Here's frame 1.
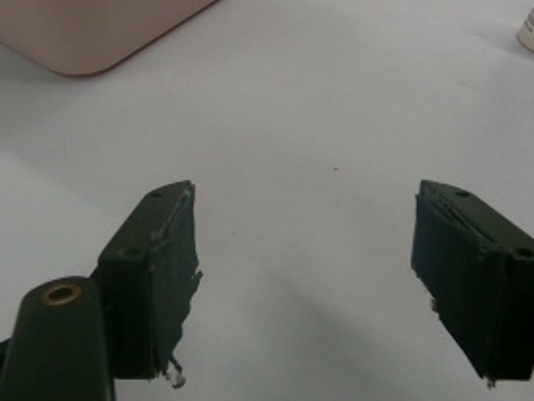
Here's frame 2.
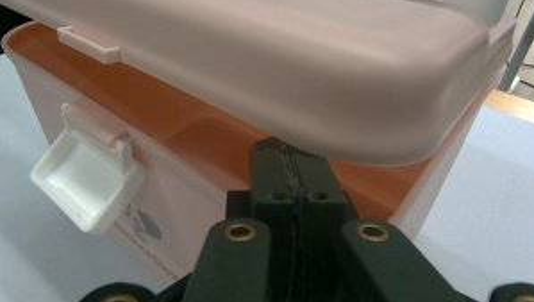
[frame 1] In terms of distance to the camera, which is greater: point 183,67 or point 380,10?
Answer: Point 380,10.
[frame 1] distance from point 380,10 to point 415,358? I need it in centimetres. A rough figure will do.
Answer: About 20 cm.
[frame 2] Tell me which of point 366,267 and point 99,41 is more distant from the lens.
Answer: Point 99,41.
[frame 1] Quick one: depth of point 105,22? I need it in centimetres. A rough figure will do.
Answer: About 16 cm.
